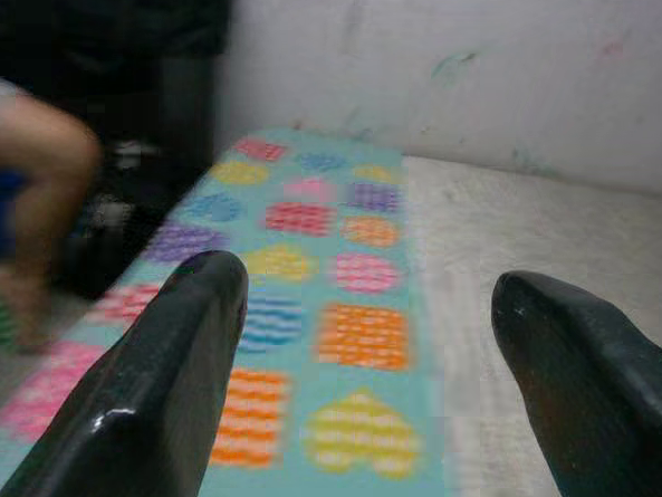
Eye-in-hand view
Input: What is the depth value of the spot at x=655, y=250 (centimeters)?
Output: approximately 108 centimeters
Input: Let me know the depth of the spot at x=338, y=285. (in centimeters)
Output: approximately 79 centimeters
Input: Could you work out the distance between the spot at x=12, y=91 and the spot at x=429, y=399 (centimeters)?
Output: approximately 92 centimeters
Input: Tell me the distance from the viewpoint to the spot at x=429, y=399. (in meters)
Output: approximately 0.59 meters
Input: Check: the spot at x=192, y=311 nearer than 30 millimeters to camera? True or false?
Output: false
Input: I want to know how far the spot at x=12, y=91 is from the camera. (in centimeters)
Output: approximately 87 centimeters
